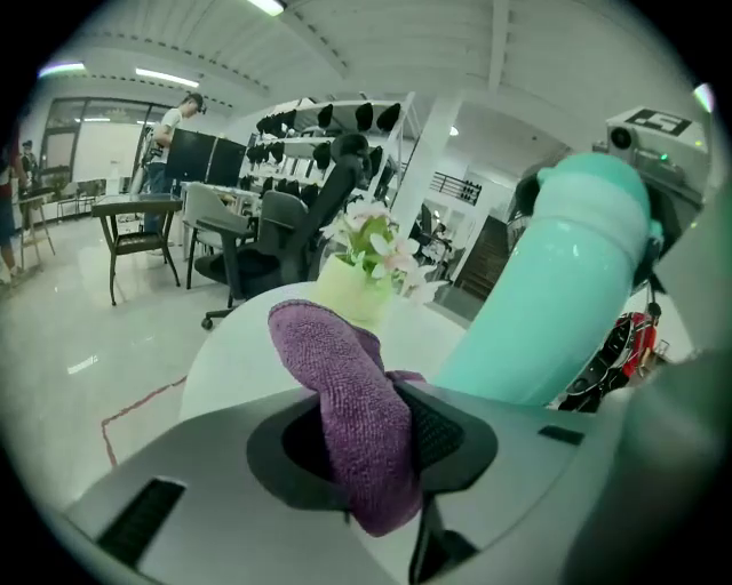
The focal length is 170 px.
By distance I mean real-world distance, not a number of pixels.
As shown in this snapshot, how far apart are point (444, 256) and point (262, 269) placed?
174.6 cm

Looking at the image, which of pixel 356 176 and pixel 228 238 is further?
pixel 356 176

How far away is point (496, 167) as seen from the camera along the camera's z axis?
5271 mm

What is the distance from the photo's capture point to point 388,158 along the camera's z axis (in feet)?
3.894

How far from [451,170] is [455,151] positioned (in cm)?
93.3

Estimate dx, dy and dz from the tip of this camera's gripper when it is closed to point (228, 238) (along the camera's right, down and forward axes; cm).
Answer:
(-51.1, -25.7, 39.3)

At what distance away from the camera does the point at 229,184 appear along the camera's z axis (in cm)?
137.3

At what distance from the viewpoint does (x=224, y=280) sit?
0.614 m

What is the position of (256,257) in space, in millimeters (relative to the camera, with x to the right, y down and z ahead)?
(-591, -197, 810)

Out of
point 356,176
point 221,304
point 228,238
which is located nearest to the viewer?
point 228,238

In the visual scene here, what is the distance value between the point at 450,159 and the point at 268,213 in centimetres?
832.4

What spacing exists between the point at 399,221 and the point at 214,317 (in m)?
1.734

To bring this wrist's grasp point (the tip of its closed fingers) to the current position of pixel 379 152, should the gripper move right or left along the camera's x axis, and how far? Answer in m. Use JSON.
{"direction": "right", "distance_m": 0.071}

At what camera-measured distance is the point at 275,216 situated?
995 mm

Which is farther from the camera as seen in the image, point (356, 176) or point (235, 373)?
point (356, 176)

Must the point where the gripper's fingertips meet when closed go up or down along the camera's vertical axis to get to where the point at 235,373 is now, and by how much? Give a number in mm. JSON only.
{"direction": "down", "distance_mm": 31}

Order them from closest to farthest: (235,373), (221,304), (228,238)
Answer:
(235,373) < (228,238) < (221,304)

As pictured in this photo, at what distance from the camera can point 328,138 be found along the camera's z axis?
4.061 ft

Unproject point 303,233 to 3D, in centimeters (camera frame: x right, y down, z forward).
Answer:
(-26.0, -24.4, 64.4)

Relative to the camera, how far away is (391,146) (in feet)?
3.682

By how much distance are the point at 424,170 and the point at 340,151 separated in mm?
1332

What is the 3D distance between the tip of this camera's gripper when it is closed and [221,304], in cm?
142.6

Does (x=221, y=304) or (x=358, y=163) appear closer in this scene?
(x=358, y=163)

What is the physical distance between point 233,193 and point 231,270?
149.8 cm

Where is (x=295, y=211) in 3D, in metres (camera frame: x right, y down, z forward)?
(-0.464, -0.527, 0.988)

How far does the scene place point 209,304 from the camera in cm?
97.7

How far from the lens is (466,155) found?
18.618ft
